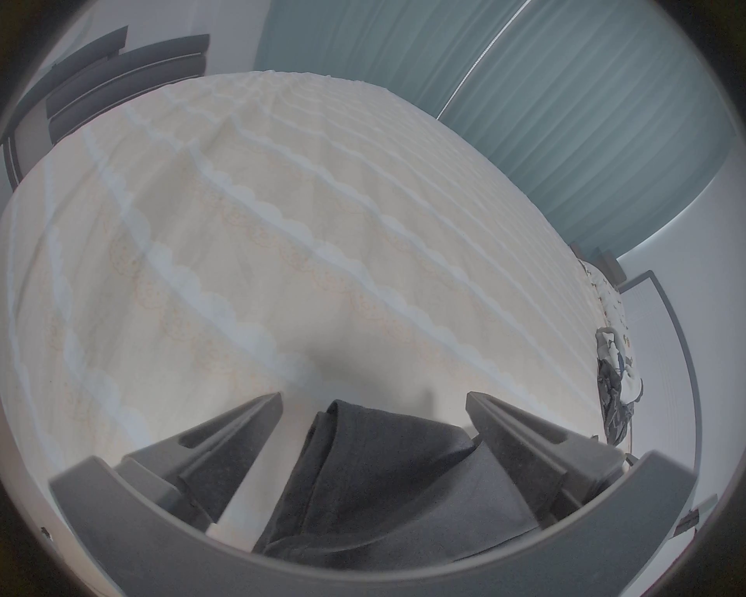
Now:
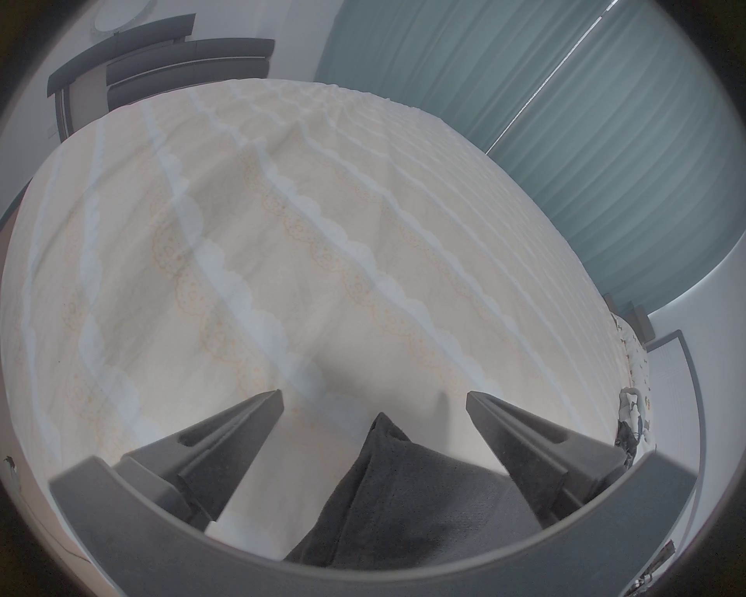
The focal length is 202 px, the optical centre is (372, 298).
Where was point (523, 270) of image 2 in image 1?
[473, 223]
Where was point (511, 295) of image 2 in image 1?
[460, 247]
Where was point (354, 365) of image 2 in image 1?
[297, 326]
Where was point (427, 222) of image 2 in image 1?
[364, 189]
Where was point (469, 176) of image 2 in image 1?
[414, 141]
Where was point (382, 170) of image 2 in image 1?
[317, 147]
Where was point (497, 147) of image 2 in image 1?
[449, 110]
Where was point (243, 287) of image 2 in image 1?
[191, 275]
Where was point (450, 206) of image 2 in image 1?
[390, 171]
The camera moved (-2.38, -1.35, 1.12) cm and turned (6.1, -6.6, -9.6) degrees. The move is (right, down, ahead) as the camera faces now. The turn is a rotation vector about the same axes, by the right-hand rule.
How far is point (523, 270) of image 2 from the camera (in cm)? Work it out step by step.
In image 1: (473, 223)
Lens distortion: too large to triangulate
Depth by eye ≈ 25.6 cm
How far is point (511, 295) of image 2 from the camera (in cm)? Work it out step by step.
In image 1: (460, 247)
Lens distortion: too large to triangulate
Depth by eye ≈ 20.6 cm
